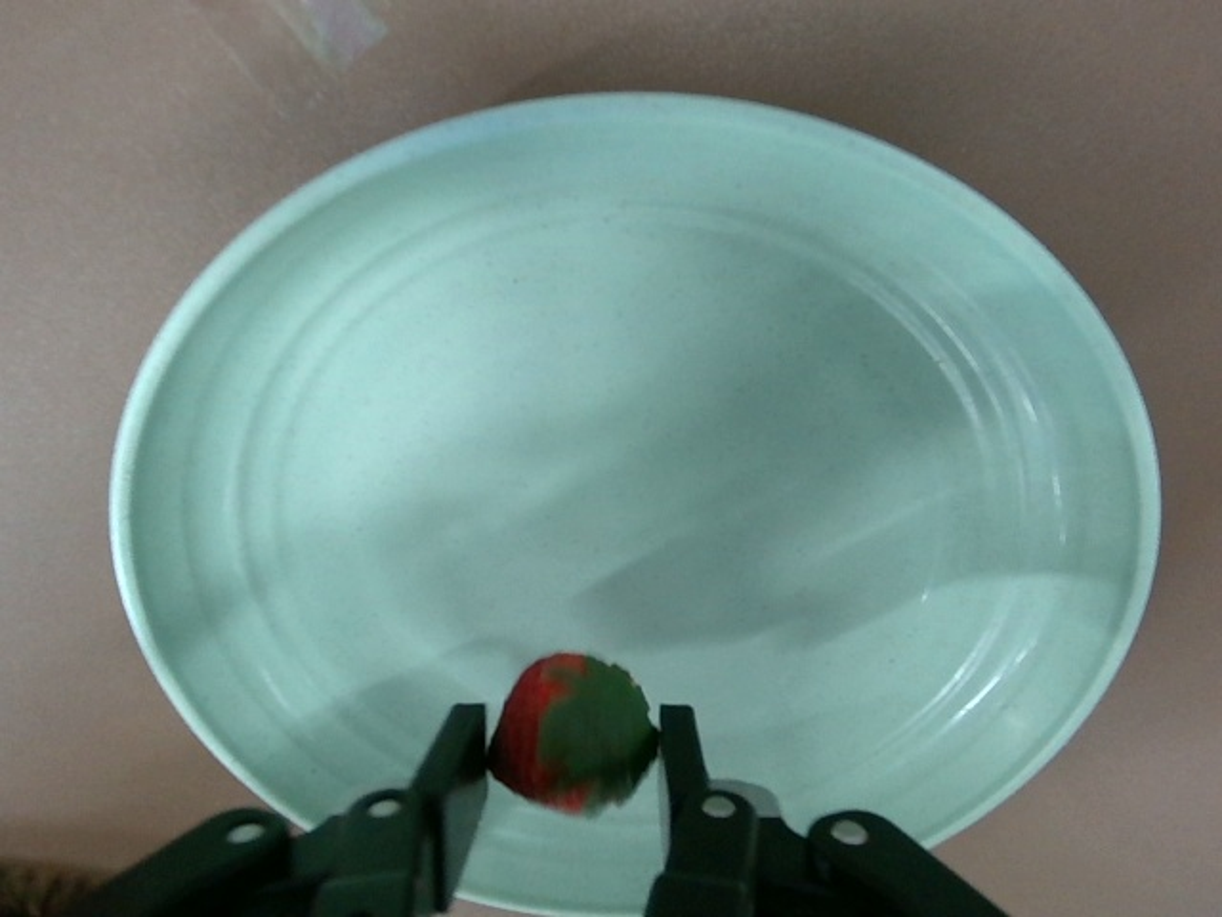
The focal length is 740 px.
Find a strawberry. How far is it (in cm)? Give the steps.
Pixel: (575, 740)
Edge pixels: (550, 807), (604, 664)
Span in the image = √((604 - 550)² + (807 - 664)²) = 153 px
Real span ≈ 2.9 cm
Distance from the camera = focal length · real span / span in the image = 740 · 2.9 / 153 = 14.0 cm
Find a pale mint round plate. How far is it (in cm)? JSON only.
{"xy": [690, 390], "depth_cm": 14.2}
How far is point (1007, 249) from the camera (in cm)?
11.0
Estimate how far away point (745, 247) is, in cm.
12.7
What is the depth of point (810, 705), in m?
0.180
